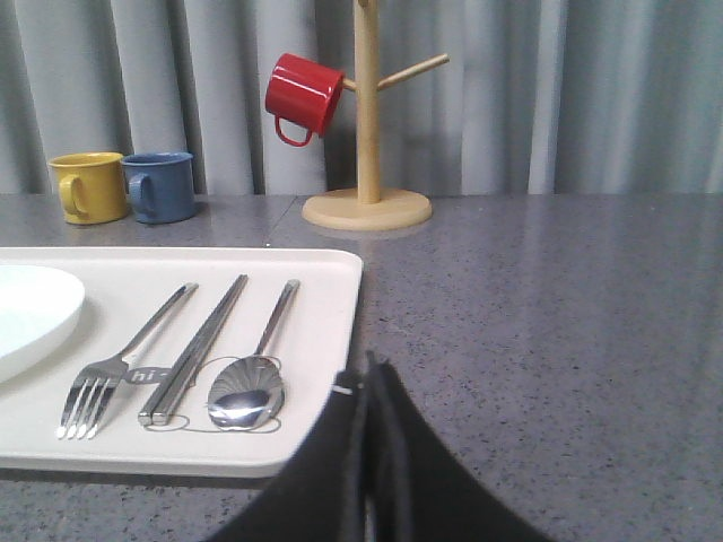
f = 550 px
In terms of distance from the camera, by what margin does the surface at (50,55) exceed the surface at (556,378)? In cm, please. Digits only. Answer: 37.7
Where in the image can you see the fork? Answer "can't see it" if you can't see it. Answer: (119,366)
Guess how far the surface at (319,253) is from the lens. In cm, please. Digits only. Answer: 48.0
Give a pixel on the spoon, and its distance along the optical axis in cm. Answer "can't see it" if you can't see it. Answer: (254,385), 29.5cm
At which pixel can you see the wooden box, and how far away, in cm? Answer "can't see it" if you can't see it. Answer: can't see it
